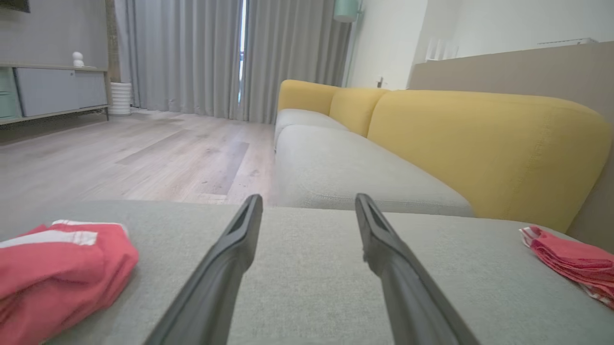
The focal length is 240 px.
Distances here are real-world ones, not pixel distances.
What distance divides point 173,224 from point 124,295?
5.13 inches

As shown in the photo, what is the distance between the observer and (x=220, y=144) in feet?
6.82

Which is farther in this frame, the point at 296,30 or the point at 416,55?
the point at 296,30

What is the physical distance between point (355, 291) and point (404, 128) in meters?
1.13

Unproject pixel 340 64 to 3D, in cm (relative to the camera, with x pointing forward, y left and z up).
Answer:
(338.5, -48.6, 172.8)

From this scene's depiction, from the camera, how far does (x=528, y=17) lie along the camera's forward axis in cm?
106.1

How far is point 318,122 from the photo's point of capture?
178.1cm

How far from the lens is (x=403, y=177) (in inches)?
29.30

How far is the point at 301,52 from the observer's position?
3.26m

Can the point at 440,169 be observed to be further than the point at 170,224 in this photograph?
Yes

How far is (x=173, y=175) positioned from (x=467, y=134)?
1.45m

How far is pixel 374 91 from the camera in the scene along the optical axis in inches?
66.71

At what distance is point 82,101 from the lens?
1.92 metres

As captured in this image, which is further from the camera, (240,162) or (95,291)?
(240,162)

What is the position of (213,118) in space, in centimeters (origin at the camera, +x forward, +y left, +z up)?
(328.0, 131.6, 90.8)

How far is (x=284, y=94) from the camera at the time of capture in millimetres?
2677

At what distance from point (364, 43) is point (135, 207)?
3.02 metres

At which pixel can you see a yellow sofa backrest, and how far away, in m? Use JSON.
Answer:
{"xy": [479, 144], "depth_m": 0.753}
